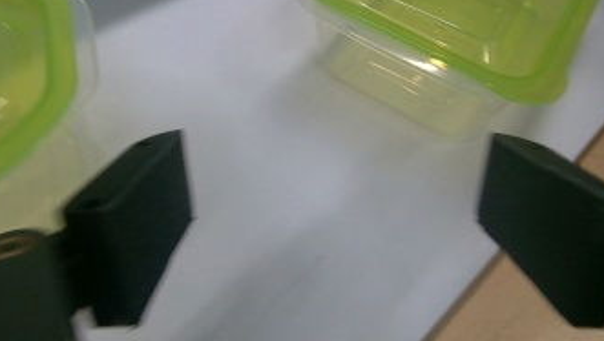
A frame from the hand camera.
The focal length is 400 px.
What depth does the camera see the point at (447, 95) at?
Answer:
Maybe 19.9 cm.
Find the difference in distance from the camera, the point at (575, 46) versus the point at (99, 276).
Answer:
Roughly 7.6 cm farther from the camera.
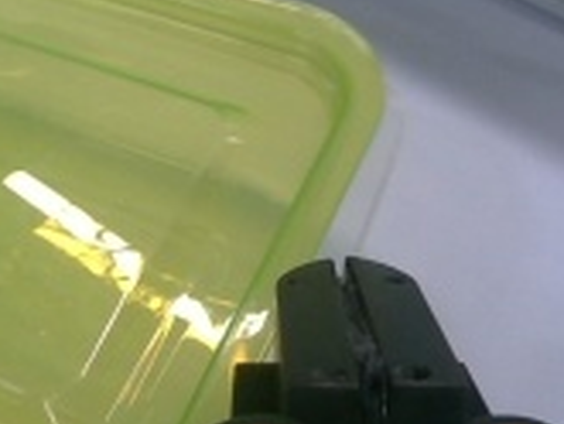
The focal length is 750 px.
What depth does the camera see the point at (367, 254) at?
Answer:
Maybe 17.2 cm.
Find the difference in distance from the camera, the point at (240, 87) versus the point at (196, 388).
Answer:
Roughly 4.2 cm farther from the camera.
